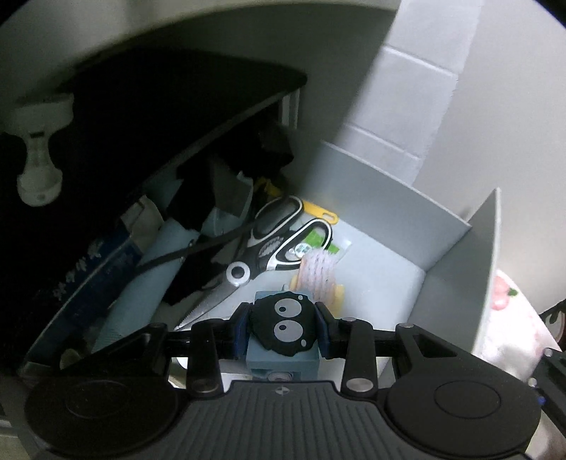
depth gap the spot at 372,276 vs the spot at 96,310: 0.07 meters
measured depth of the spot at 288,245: 0.29 meters
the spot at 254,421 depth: 0.05 meters
